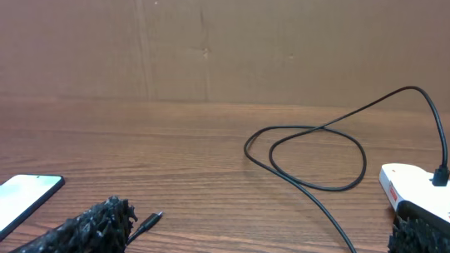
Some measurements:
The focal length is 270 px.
distance left right from fingers to the phone? Roughly is fine. Answer in a sentence. -> The off-center distance of the phone from the gripper centerline is 32 cm to the left.
If the hand keeps moving straight where it points, how far until the fingertips are level with the phone? Roughly is fine. Answer in a sentence. -> Along the gripper's pointing direction, the phone lies ahead of the fingertips by 21 cm.
